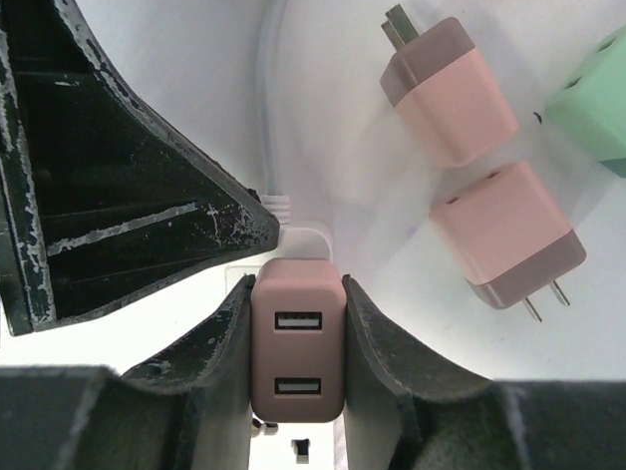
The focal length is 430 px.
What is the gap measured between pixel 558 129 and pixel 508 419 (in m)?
0.17

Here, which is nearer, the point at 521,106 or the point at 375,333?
the point at 375,333

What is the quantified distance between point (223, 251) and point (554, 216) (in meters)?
0.12

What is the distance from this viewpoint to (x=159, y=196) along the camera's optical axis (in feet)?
0.39

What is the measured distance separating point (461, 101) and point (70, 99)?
0.359ft

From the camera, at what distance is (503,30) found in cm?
16.9

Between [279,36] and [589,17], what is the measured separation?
0.397 feet

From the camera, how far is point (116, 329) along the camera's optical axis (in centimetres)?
19.2

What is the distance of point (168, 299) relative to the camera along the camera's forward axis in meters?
0.19

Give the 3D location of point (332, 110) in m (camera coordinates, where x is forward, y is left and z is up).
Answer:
(0.176, -0.008, 0.051)

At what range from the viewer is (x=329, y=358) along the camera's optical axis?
0.354 ft

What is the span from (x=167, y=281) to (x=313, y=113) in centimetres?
9.1

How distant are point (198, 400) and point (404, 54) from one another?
0.12 meters

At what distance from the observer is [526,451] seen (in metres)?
0.03

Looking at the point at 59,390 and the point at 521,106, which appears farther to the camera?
the point at 521,106

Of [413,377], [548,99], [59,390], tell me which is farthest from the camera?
[548,99]

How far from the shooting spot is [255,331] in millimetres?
111

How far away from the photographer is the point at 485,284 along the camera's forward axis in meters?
0.16

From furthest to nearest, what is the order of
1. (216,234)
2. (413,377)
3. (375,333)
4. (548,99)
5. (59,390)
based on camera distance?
(548,99) > (216,234) > (375,333) > (413,377) > (59,390)

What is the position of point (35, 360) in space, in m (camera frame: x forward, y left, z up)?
(0.196, 0.130, -0.059)

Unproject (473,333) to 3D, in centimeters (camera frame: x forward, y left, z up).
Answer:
(18.7, -7.0, -4.3)

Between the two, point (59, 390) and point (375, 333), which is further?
point (375, 333)

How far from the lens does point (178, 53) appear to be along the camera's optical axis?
0.573 ft
